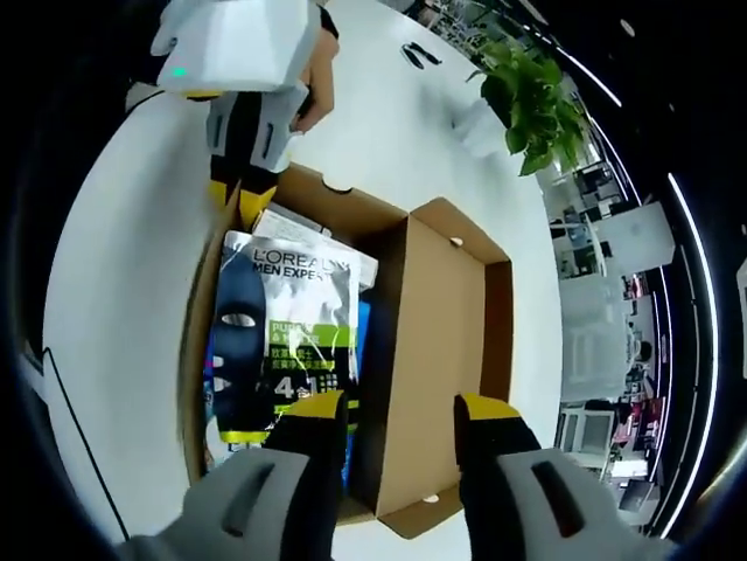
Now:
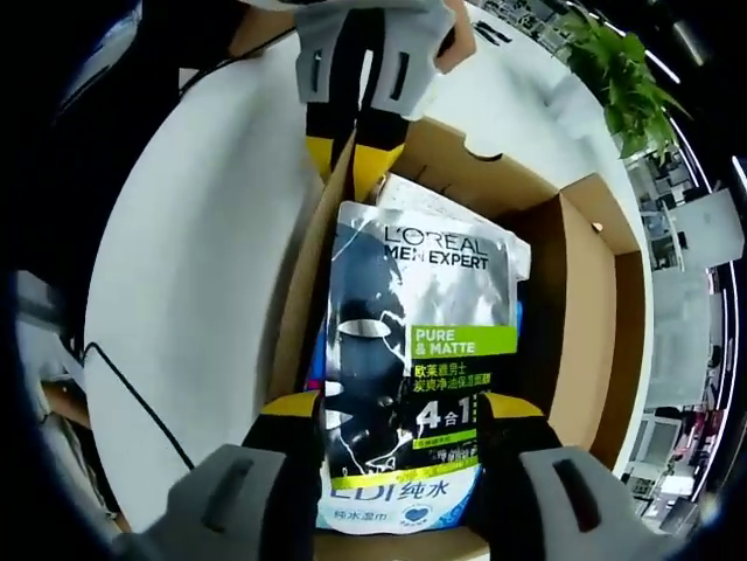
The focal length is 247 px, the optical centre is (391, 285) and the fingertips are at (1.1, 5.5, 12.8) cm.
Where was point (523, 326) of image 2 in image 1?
[370, 324]
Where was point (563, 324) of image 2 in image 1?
[397, 324]
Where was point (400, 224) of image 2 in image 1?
[266, 248]
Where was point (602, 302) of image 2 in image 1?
[462, 306]
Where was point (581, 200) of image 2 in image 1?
[432, 220]
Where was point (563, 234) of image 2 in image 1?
[404, 250]
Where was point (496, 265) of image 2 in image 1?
[338, 278]
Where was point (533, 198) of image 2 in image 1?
[385, 220]
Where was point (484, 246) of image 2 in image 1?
[329, 263]
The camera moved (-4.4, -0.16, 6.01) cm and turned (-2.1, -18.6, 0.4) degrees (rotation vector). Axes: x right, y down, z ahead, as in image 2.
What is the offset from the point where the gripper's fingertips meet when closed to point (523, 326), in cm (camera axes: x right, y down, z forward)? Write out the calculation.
Same point in image 1: (370, 324)
Lens distortion: too large to triangulate
Depth by eye ~ 16.1 cm
Right of the camera ~ 9.7 cm
Down from the camera ~ 3.0 cm
Offset = (right, down, depth) - fingertips = (9.7, 3.0, 16.1) - (1.1, 5.5, 12.8) = (8.6, -2.5, 3.3) cm
Between the fingers? no
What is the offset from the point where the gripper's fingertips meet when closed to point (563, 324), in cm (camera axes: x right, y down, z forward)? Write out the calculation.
Same point in image 1: (397, 324)
Lens distortion: too large to triangulate
Depth by eye ~ 13.4 cm
Right of the camera ~ 11.5 cm
Down from the camera ~ 2.6 cm
Offset = (right, down, depth) - fingertips = (11.5, 2.6, 13.4) - (1.1, 5.5, 12.8) = (10.4, -2.9, 0.6) cm
Between the fingers? no
